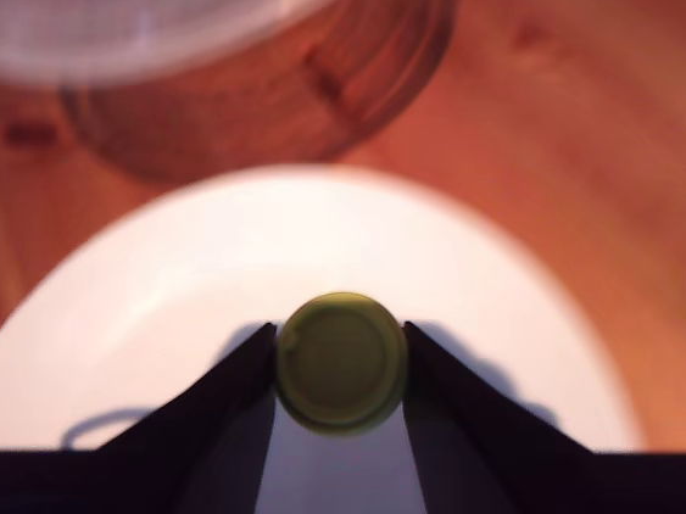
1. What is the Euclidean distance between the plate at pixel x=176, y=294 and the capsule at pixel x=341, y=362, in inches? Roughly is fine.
4 in
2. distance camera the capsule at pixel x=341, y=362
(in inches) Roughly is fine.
5 in
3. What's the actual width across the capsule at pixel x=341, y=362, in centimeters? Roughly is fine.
3 cm
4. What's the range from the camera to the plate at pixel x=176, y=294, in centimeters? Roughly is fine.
19 cm
